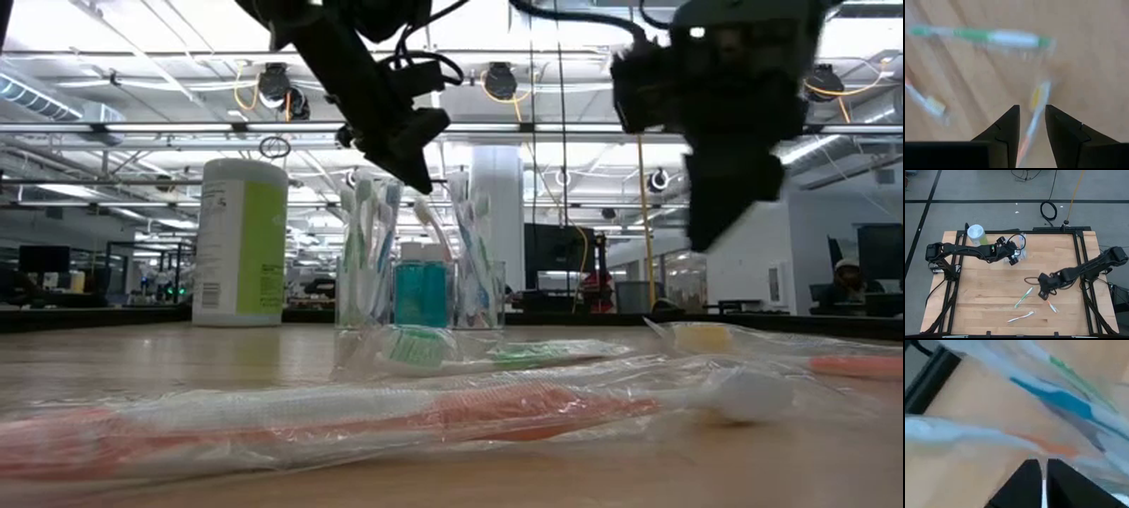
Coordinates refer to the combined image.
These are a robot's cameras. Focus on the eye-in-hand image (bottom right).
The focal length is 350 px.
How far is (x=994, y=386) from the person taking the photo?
0.328m

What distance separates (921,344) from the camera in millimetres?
1587

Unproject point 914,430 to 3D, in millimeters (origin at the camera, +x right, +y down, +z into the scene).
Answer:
(-41, 3, 140)

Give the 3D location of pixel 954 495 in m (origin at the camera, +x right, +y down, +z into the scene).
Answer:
(-0.053, 0.060, 0.294)

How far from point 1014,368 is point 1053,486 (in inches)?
2.90

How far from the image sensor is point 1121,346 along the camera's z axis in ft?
0.995

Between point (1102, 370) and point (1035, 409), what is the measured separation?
0.066 meters

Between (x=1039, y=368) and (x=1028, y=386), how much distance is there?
0.65 inches

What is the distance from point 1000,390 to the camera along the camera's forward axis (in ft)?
1.066

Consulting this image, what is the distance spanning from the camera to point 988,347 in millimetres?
144

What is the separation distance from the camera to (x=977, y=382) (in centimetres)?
33.8

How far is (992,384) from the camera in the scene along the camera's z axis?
0.330m

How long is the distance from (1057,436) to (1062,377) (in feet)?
0.364

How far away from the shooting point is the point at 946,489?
29.9 centimetres
